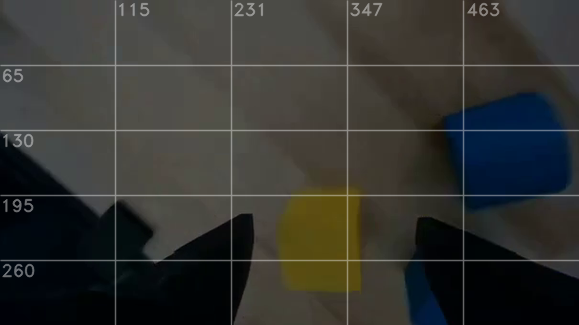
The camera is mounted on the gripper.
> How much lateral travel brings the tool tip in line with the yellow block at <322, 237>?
0.6 centimetres left or so.
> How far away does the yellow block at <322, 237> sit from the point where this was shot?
That's 11.7 centimetres.
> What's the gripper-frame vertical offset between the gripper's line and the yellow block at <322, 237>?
You need 0.7 centimetres down.
